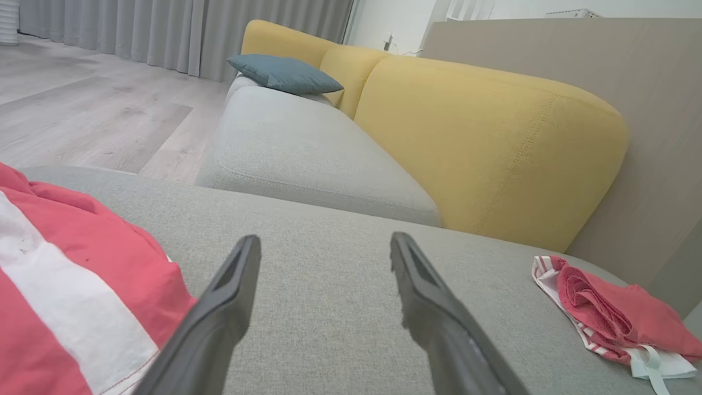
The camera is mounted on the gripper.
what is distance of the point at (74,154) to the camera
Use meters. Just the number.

1.148

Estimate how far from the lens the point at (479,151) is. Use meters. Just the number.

0.805

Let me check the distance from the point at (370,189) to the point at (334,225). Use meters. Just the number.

0.299

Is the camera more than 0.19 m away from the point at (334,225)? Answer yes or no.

Yes

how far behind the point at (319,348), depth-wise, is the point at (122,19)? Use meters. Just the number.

2.797

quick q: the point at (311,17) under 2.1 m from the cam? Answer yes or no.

No

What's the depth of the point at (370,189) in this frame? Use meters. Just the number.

0.743

